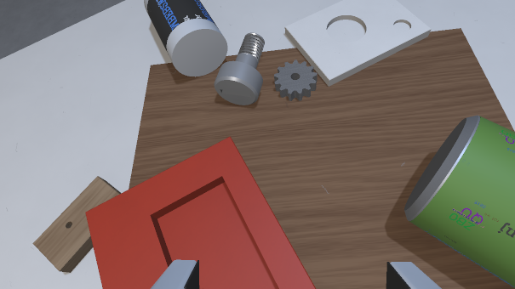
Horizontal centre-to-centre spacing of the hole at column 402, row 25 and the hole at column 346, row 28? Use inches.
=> 2.0
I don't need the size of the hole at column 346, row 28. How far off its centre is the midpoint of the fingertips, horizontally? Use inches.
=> 9.0
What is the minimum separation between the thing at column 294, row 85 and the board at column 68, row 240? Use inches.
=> 5.8
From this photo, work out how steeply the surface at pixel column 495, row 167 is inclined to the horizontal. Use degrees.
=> 9
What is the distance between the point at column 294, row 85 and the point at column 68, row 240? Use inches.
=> 8.1
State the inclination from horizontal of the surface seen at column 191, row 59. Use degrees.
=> 90
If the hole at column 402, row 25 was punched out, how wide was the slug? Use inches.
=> 0.6
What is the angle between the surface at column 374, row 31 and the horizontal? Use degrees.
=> 0
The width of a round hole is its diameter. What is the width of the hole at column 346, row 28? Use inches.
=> 1.5
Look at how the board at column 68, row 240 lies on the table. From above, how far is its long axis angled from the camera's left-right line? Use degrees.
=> 54
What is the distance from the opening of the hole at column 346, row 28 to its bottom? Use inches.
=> 0.2
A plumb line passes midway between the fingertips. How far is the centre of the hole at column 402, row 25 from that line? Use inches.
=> 9.6
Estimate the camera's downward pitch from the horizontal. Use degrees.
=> 62
